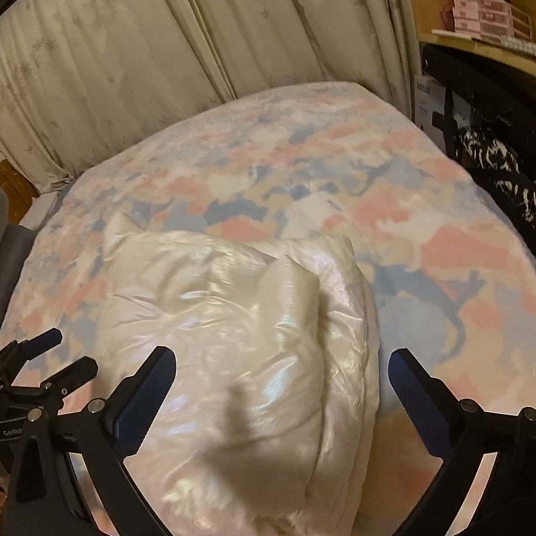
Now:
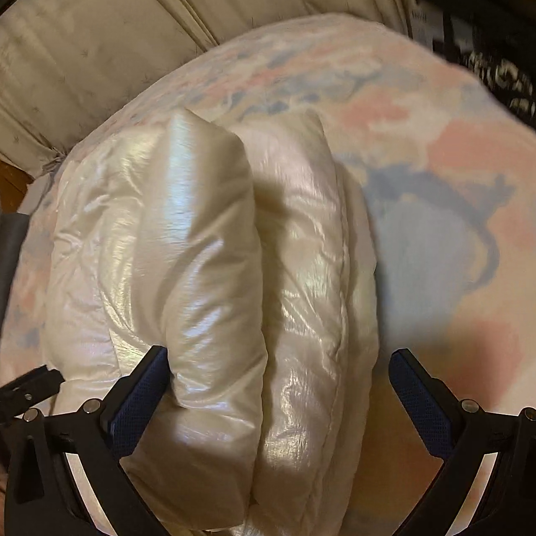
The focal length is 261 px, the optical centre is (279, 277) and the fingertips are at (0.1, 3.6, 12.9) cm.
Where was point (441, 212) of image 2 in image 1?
[426, 305]
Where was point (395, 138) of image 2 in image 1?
[397, 238]
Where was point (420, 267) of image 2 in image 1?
[408, 345]
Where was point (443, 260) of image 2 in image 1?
[424, 341]
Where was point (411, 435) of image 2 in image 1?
[402, 457]
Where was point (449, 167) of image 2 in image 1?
[437, 266]
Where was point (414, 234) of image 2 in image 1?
[405, 321]
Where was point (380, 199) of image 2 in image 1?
[382, 293]
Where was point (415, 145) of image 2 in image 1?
[412, 246]
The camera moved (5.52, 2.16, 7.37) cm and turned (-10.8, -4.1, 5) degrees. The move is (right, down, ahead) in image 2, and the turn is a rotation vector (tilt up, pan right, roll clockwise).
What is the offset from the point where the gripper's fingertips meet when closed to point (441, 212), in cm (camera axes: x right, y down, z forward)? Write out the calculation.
Match in image 1: (426, 305)
Lens distortion: too large to triangulate
Estimated depth: about 18.8 cm
Right of the camera: about 14.0 cm
Down from the camera: about -5.6 cm
From the fingertips = (right, down, depth) - fingertips = (14.0, -5.6, 18.8) - (0.1, 3.6, 12.9) = (13.9, -9.2, 5.9) cm
Would the fingertips close on that exact spot? no
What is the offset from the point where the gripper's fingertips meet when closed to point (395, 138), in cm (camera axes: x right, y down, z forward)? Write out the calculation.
Match in image 1: (397, 238)
Lens distortion: too large to triangulate
Estimated depth: about 23.6 cm
Right of the camera: about 12.8 cm
Down from the camera: about -15.3 cm
From the fingertips = (right, down, depth) - fingertips = (12.8, -15.3, 23.6) - (0.1, 3.6, 12.9) = (12.7, -18.9, 10.7) cm
Would the fingertips close on that exact spot? no
